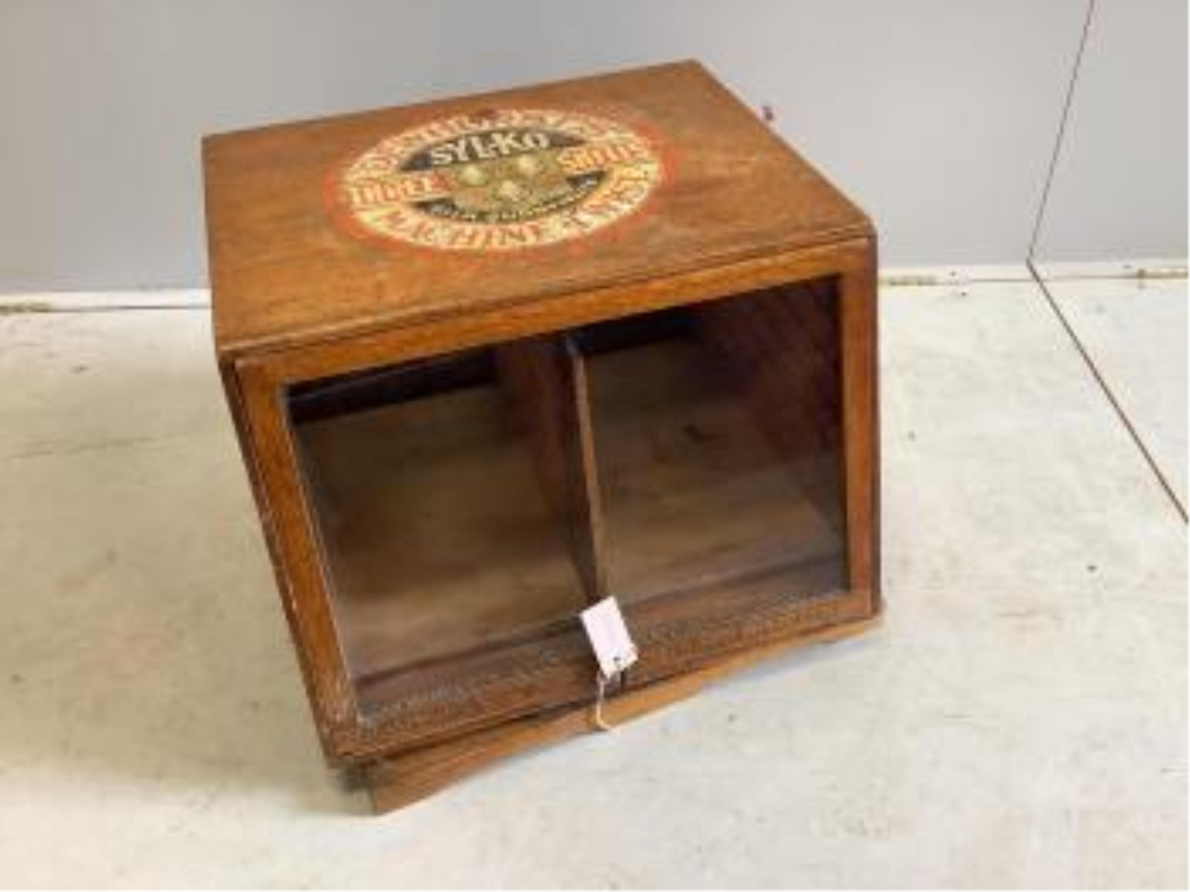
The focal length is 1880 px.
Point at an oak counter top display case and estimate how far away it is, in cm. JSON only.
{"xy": [543, 402], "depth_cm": 134.8}
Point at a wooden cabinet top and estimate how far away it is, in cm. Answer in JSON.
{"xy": [499, 205], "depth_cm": 126.1}
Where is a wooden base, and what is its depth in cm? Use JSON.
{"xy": [552, 727], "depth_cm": 132.6}
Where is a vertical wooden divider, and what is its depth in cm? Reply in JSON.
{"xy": [559, 440], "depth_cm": 132.8}
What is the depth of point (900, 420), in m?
1.64
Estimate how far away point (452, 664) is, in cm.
131.2
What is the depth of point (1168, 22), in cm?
171.4
